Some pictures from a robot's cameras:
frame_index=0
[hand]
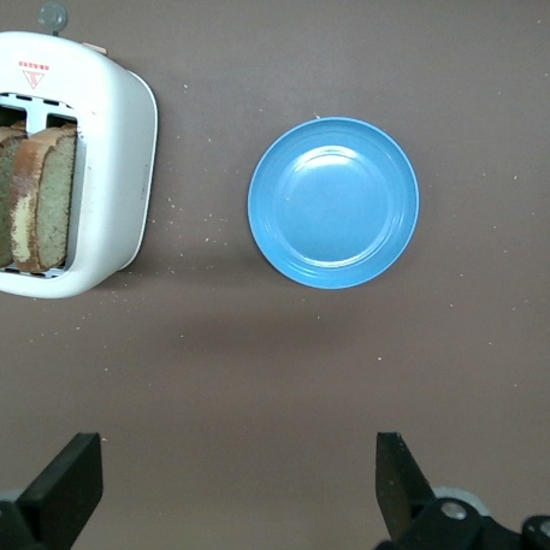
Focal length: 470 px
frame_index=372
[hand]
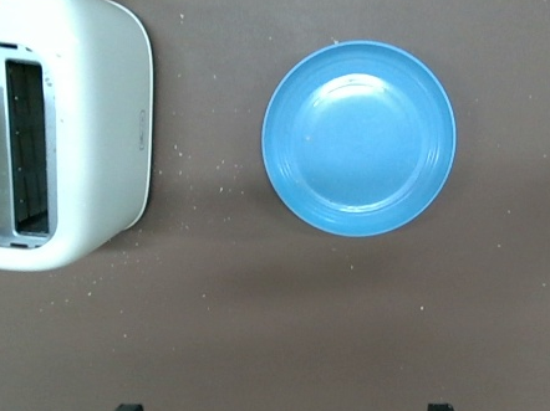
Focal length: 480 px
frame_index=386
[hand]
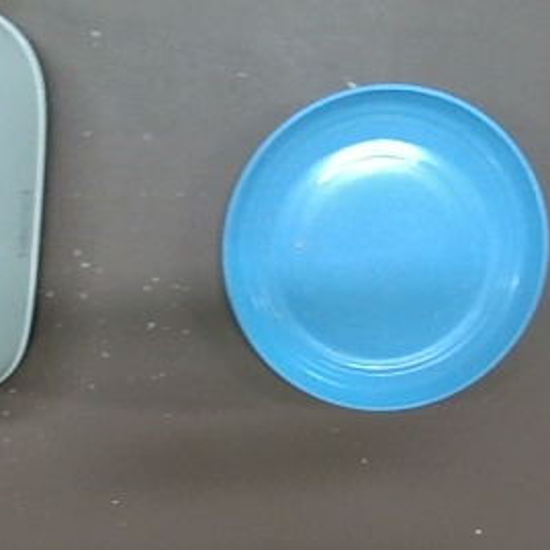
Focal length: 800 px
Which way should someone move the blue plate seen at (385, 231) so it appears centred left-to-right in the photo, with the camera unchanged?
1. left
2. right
1.

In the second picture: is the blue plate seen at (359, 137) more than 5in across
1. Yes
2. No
1.

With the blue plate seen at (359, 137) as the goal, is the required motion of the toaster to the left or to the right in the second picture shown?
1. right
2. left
1.

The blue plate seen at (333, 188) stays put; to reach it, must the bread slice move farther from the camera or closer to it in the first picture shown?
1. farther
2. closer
1.

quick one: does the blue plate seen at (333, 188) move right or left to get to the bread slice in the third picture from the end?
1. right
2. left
2.

